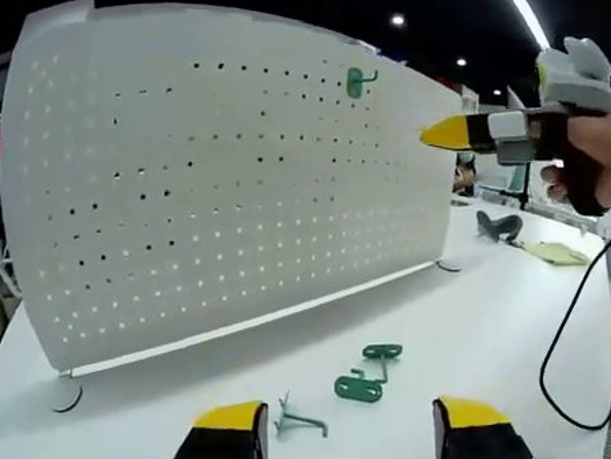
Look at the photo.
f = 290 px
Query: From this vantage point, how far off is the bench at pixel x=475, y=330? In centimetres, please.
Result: 32.8
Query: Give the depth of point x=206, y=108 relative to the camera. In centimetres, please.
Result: 26.4
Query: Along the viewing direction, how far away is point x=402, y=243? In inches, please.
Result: 19.3
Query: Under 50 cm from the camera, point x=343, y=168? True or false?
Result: True
